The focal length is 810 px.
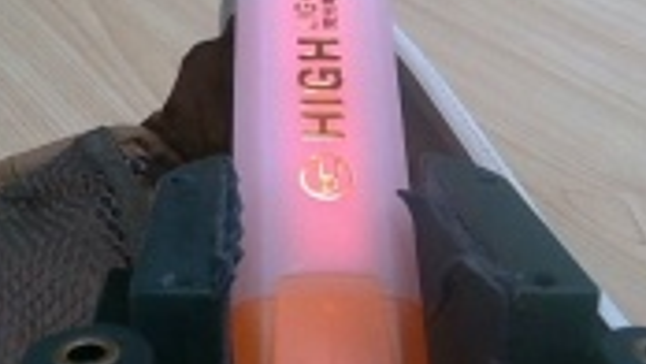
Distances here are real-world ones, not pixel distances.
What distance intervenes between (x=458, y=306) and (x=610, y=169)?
0.223 m

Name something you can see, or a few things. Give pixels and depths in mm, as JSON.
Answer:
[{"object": "pouch", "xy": [35, 239], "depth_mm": 202}, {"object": "orange highlighter", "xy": [317, 68], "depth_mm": 117}]

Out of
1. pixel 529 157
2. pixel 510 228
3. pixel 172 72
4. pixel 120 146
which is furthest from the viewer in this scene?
pixel 172 72

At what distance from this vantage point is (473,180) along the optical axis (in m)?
0.098

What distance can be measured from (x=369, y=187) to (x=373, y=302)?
16mm

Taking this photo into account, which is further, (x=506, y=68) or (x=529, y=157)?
(x=506, y=68)

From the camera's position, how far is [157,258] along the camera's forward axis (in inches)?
3.11

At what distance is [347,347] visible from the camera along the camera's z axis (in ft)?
0.291

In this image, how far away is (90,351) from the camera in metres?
0.070

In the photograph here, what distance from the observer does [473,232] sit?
8.6 cm

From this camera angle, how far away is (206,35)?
13.45 inches

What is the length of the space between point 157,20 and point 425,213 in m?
0.278

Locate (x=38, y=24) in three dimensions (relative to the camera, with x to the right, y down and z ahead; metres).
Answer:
(-0.126, -0.070, 0.347)

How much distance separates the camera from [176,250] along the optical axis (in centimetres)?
8.0

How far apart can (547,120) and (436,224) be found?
22.9 cm

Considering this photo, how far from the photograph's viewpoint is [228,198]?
0.306 ft

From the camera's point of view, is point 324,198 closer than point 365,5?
Yes

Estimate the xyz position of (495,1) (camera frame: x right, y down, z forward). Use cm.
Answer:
(7.5, -7.9, 35.9)
